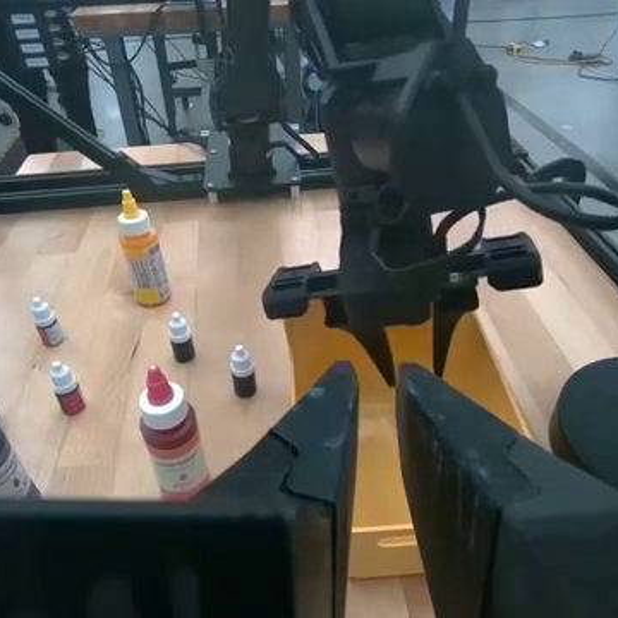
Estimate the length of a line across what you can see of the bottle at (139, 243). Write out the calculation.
True span ~ 11.5 cm
Edges: (126, 189), (155, 304)
Span in pixels = sqrt((155 - 126)**2 + (304 - 189)**2) = 119 px
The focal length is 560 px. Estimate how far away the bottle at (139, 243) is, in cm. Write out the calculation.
Depth = focal length * true span / span in pixels = 560 * 11.5 / 119 = 54.1 cm
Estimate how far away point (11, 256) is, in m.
0.638
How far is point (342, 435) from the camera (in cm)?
7.5
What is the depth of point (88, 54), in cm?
186.1
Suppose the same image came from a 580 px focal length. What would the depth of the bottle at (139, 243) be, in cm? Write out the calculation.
Depth = focal length * true span / span in pixels = 580 * 11.5 / 119 = 56.1 cm
